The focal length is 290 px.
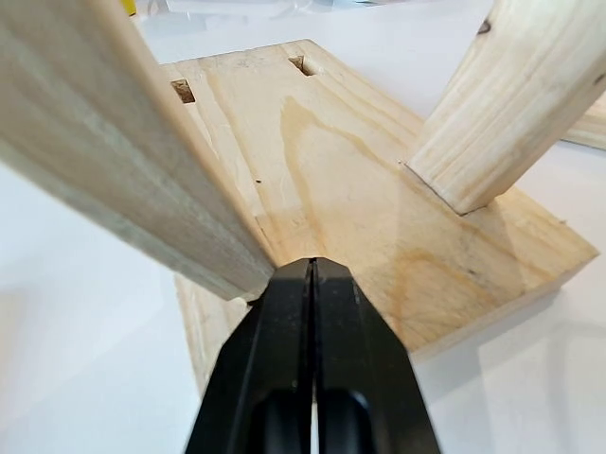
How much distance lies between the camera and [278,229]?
115 millimetres

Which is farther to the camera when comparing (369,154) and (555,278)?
(369,154)

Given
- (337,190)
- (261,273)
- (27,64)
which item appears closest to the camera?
(27,64)

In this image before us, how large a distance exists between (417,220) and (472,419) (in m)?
0.075

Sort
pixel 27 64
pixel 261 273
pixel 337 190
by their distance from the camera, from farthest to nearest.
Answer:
pixel 337 190, pixel 261 273, pixel 27 64

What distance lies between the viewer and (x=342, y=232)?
11.5 cm

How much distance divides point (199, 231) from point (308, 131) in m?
0.111

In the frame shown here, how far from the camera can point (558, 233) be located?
116 millimetres

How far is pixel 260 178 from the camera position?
13.3cm

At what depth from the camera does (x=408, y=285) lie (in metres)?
0.101

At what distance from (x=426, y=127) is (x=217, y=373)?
0.404ft

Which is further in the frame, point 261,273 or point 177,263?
point 261,273

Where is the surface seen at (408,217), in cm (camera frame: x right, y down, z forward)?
(4.2, -1.3, 12.0)

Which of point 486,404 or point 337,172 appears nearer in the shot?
point 486,404

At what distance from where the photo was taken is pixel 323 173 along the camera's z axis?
0.446 ft

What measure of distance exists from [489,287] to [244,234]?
86 mm

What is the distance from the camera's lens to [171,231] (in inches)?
2.64

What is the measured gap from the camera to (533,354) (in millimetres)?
114

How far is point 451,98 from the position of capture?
117 millimetres

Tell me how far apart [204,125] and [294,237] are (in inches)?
3.74

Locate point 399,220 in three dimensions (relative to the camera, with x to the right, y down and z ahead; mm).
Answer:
(37, -11, 119)

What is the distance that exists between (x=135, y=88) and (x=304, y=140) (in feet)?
0.368

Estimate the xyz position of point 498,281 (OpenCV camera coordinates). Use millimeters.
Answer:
(67, 12, 103)
